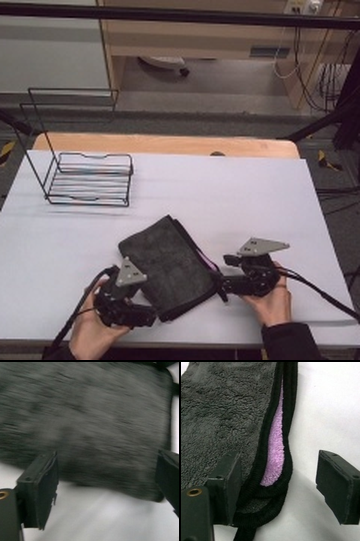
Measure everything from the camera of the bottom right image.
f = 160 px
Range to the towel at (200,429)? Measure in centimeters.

14.5 cm

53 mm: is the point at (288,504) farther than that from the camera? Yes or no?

yes

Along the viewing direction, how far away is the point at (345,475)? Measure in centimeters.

7.2 cm

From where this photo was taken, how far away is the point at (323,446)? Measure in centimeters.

14.6 cm

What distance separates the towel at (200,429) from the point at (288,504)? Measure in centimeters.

10.0 cm

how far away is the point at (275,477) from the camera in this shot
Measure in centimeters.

10.8 cm

